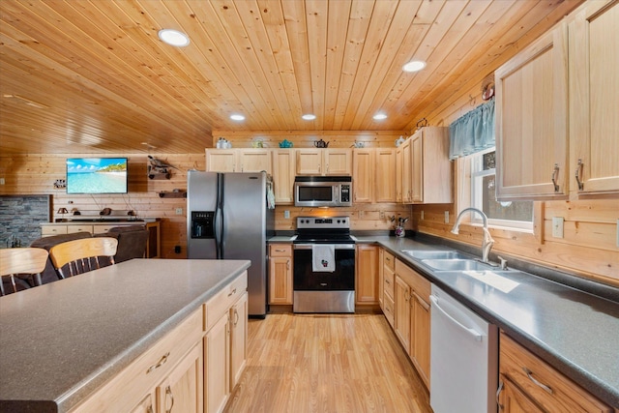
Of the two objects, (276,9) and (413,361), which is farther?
(413,361)

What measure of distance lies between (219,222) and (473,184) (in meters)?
2.72

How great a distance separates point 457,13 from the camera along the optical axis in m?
1.62

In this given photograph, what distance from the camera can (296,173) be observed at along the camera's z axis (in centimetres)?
375

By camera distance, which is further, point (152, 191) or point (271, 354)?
point (152, 191)

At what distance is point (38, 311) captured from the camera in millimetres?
1047

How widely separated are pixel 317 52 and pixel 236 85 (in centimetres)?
94

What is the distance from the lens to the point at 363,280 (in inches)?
135

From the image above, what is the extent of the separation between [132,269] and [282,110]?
7.60ft

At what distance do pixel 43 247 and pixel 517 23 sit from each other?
4399 millimetres

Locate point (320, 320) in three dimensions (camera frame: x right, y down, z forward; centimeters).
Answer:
(13, 135, 328)

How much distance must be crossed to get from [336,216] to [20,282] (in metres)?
3.30

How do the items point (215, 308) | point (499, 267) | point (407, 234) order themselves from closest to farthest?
1. point (215, 308)
2. point (499, 267)
3. point (407, 234)

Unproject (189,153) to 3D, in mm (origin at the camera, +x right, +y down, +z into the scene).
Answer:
(-2644, -1168, 6113)

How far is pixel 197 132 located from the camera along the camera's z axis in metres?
4.36

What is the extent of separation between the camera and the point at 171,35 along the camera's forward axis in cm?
183

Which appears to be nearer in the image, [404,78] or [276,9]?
[276,9]

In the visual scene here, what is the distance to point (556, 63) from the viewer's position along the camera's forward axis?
1150mm

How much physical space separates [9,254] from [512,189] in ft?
8.02

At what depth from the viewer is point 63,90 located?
9.11 feet

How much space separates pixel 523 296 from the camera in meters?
1.32

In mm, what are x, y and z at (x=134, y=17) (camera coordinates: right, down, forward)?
(-1053, -1137, 1679)

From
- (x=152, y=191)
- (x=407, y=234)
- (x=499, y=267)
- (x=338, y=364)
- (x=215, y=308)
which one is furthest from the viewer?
(x=152, y=191)
